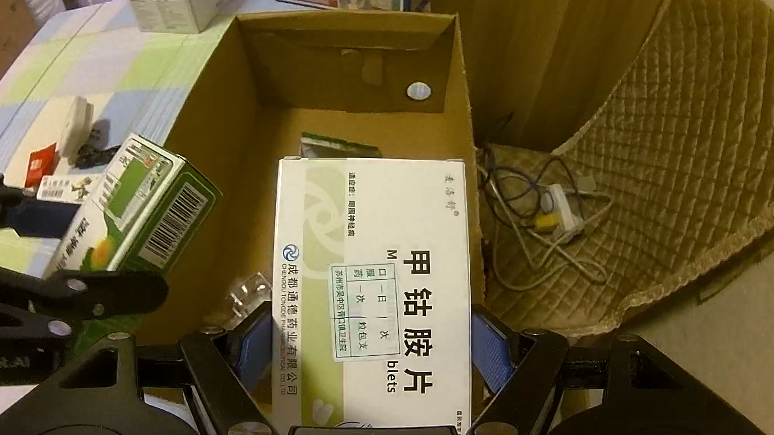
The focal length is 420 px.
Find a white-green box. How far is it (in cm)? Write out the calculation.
Location: (372, 254)
Opposite edges: (273, 297), (469, 298)
Apparent size = √((469 - 273)² + (298 - 297)²) = 196 px
Actual size ≈ 6.2 cm
Distance = focal length × actual size / apparent size = 420 × 6.2 / 196 = 13.3 cm
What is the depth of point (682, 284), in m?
0.469
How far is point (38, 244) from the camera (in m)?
0.369
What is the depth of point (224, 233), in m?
0.367
